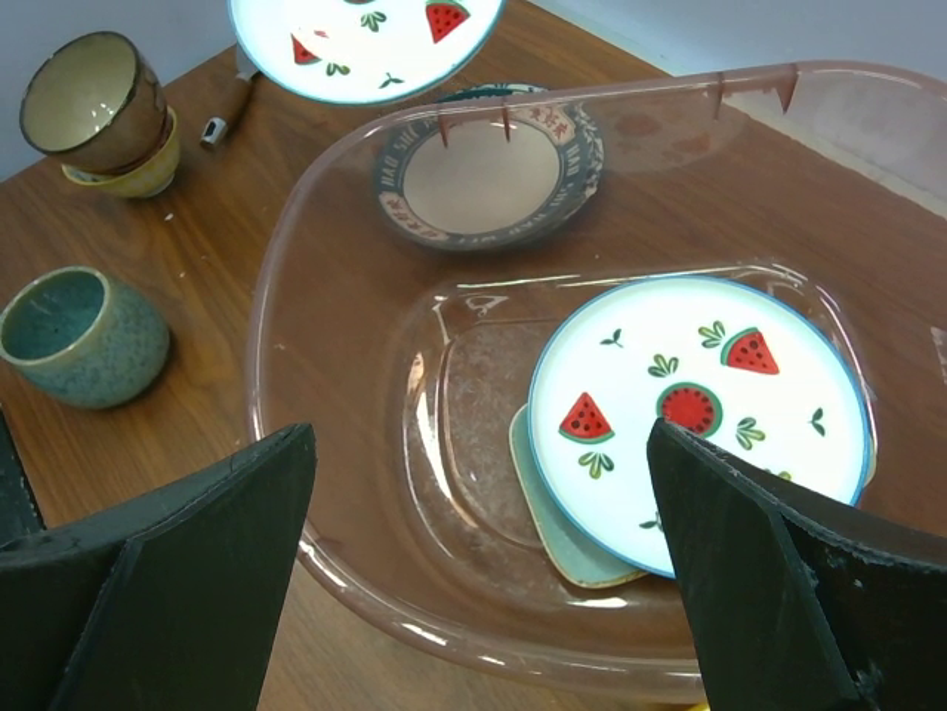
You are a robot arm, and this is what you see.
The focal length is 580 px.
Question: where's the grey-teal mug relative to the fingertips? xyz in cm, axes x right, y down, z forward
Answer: (-29.5, -3.8, 27.6)

